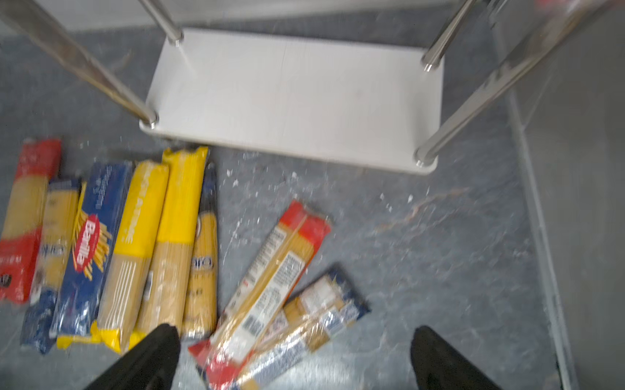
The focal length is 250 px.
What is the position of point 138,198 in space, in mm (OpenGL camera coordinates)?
(-284, -5, -383)

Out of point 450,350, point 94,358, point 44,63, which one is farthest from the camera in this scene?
point 44,63

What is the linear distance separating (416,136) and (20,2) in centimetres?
48.7

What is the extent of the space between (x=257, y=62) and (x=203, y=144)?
178 mm

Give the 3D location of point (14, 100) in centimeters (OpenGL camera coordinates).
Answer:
(-67.4, 20.0, -51.0)

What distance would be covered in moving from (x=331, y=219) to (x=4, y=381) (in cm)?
62.7

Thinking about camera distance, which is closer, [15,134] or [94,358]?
[94,358]

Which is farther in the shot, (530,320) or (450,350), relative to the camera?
(530,320)

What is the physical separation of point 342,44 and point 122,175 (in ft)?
1.439

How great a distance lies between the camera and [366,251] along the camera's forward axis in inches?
16.71

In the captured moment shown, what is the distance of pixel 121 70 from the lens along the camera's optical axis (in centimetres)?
51.6

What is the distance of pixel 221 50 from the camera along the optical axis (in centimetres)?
43.9

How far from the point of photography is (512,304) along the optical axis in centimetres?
40.4

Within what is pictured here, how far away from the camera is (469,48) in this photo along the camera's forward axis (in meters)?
0.499

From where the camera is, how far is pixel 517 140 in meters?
0.467

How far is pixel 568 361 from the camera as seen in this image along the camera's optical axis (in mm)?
390

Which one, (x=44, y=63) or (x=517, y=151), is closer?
(x=517, y=151)

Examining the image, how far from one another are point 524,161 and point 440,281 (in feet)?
0.856

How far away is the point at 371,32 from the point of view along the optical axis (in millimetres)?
516

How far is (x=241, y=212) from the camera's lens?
44.3 centimetres

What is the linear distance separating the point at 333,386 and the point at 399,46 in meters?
0.586

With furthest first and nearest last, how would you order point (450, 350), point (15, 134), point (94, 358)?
point (15, 134) → point (94, 358) → point (450, 350)

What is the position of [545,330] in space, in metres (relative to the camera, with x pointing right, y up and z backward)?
(0.348, -0.191, -0.395)
